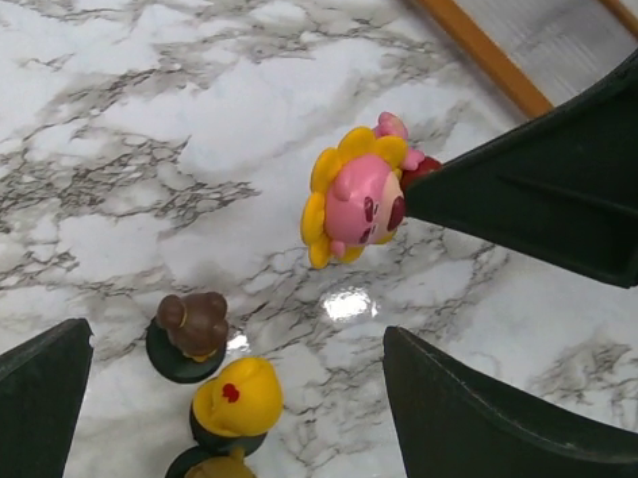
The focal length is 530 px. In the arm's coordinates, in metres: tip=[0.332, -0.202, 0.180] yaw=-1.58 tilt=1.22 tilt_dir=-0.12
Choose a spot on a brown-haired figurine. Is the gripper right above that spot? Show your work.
Brown-haired figurine: pixel (187, 335)
Where the gripper would land: (161, 398)
Offset right in the image ≈ 0.005 m
Offset up in the image ≈ 0.025 m
Image right, in the arm's axes = (cos(yaw), sin(yaw)) = (cos(-1.58), sin(-1.58)) = (-0.009, -1.000)
Image up, in the arm's axes = (-sin(yaw), cos(yaw)) = (1.000, -0.009)
Move = offset right · image right + offset up · image up = 0.005 · (-0.009, -1.000) + 0.025 · (1.000, -0.009) = (0.025, -0.005) m
Goal = tip + move = (0.332, -0.202) + (0.025, -0.005) = (0.357, -0.207) m
Length of the move = √(0.025² + (-0.005)²) = 0.025 m
Lined up (within 0.02 m)? 0.025 ≥ 0.02, so no
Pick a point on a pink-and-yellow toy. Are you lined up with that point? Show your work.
Pink-and-yellow toy: pixel (354, 207)
Where the gripper would land: (161, 398)
Offset right in the image ≈ 0.048 m
Offset up in the image ≈ 0.054 m
Image right, in the arm's axes = (cos(yaw), sin(yaw)) = (cos(-1.58), sin(-1.58)) = (-0.009, -1.000)
Image up, in the arm's axes = (-sin(yaw), cos(yaw)) = (1.000, -0.009)
Move = offset right · image right + offset up · image up = 0.048 · (-0.009, -1.000) + 0.054 · (1.000, -0.009) = (0.054, -0.048) m
Goal = tip + move = (0.332, -0.202) + (0.054, -0.048) = (0.386, -0.250) m
Length of the move = √(0.054² + (-0.048)²) = 0.072 m
Lined up (within 0.02 m)? 0.072 ≥ 0.02, so no
